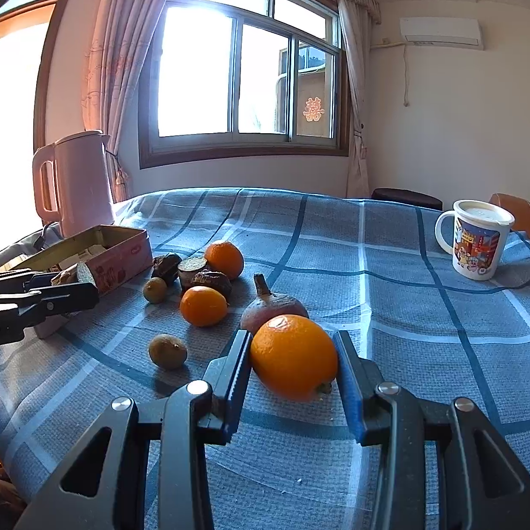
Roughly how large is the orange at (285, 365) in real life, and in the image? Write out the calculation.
Real size ≈ 3.3 cm
Endpoints: (265, 386), (322, 329)
Apparent size = √((322 − 265)² + (386 − 329)²) = 81 px
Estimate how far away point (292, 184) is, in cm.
188.7
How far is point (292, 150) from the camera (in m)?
1.78
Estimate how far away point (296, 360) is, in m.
0.10
